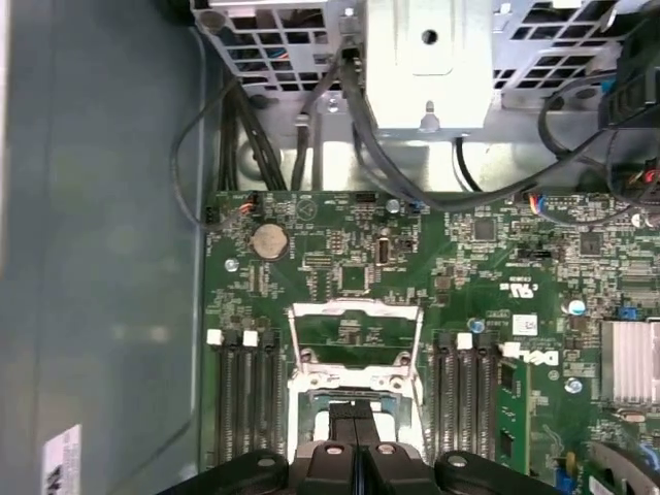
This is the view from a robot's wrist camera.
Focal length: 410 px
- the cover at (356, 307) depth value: 22.9 cm.
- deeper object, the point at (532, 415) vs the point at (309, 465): The point at (532, 415).
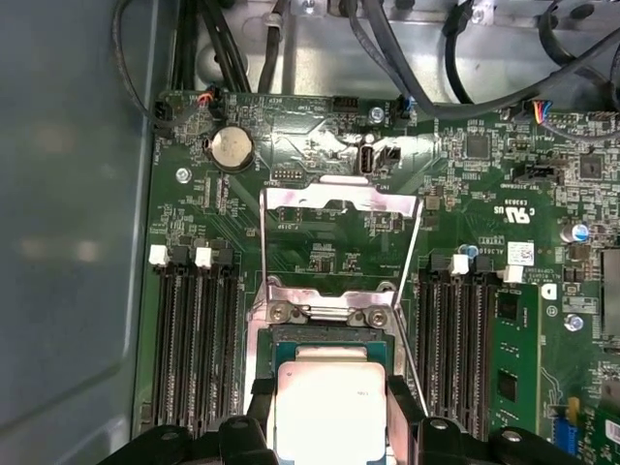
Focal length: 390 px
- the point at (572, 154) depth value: 19.3 cm.
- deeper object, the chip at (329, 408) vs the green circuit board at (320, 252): The green circuit board.
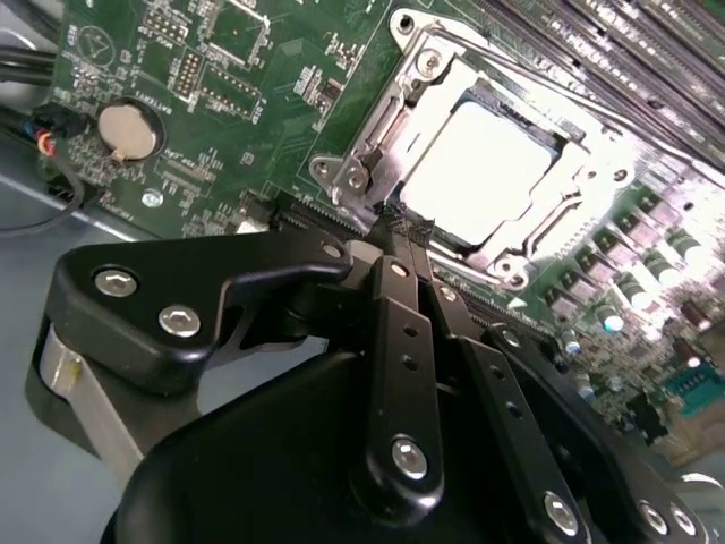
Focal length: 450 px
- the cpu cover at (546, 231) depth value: 17.3 cm.
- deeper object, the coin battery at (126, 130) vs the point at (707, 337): The point at (707, 337).
